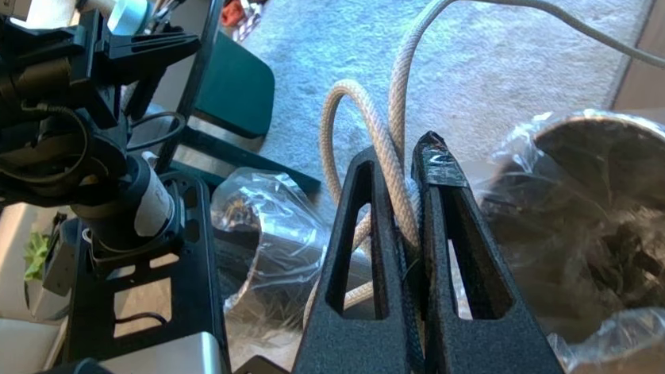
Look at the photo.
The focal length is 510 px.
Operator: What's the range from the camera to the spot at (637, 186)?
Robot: 21 inches.
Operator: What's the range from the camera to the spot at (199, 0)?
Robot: 37 inches.
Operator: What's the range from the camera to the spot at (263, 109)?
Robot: 58 inches.
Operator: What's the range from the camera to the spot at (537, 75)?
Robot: 32 inches.
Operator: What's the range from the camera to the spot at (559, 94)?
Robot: 31 inches.
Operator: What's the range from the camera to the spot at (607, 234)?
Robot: 22 inches.
